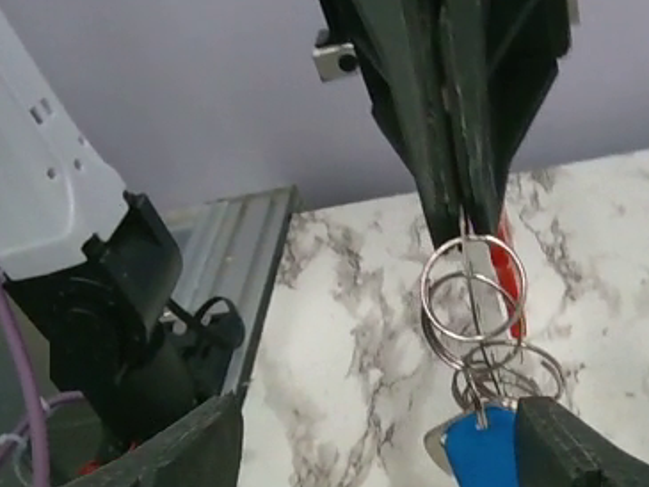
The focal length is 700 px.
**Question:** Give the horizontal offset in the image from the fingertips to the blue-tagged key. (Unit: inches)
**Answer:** 0.8 to the right

